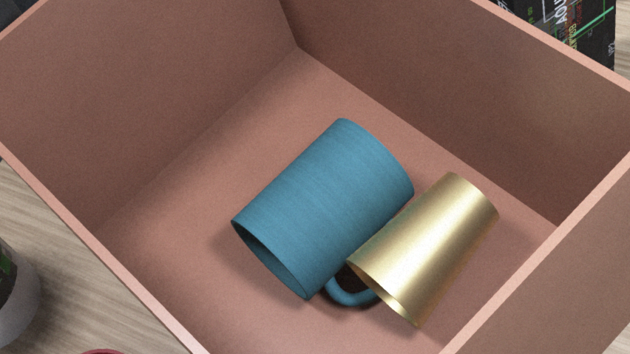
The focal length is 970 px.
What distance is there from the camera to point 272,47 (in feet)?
2.777

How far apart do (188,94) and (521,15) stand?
0.291 metres

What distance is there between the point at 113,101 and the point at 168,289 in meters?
0.154

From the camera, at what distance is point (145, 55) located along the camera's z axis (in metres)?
0.746

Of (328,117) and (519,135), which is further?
(328,117)

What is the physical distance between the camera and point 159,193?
82.2 centimetres

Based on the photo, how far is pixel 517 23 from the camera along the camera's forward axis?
1.809ft

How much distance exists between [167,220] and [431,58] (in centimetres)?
27.1

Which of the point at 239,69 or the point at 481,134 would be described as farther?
the point at 239,69

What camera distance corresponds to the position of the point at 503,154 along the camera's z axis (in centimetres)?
69.5

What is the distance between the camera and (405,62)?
709 mm

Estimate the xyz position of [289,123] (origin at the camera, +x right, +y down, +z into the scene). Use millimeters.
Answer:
(-22, -46, 828)

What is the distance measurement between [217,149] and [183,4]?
0.462 ft

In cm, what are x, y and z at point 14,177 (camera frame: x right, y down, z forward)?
(-27.0, 0.1, 87.4)

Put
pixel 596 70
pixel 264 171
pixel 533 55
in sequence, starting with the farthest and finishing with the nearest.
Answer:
pixel 264 171 > pixel 533 55 > pixel 596 70

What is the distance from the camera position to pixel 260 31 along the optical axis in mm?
824

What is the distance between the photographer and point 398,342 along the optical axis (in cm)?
70.2
